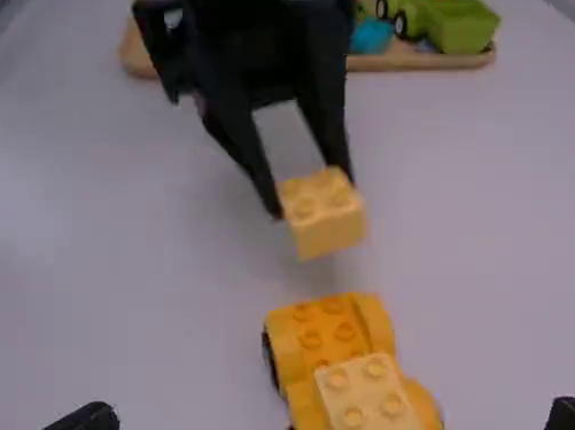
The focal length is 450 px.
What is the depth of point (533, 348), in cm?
23.7
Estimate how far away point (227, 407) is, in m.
0.207
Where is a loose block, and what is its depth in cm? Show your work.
Pixel: (326, 218)
Endpoints: (288, 223), (362, 198)
Size in the image = sqrt((362 - 288)**2 + (223 - 198)**2) = 78 px
Real size ~ 3.4 cm
Depth = focal length * real size / size in the image = 450 * 3.4 / 78 = 19.6 cm
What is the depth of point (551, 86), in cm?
44.2
